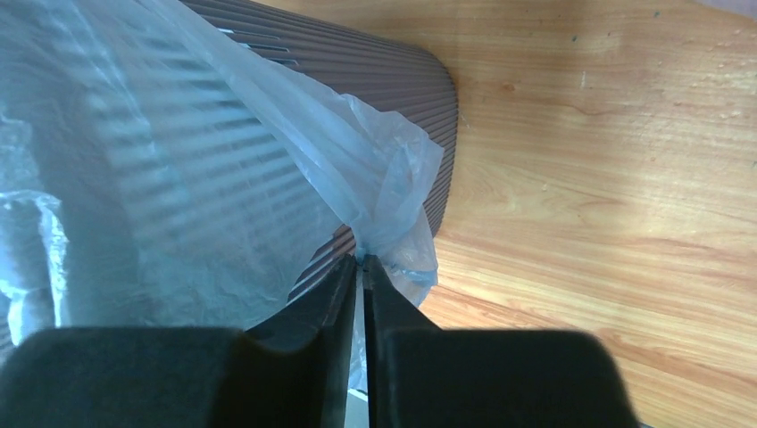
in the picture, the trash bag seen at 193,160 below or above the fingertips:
above
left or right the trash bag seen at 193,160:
left
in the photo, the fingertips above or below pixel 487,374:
above
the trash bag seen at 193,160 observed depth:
10.4 cm
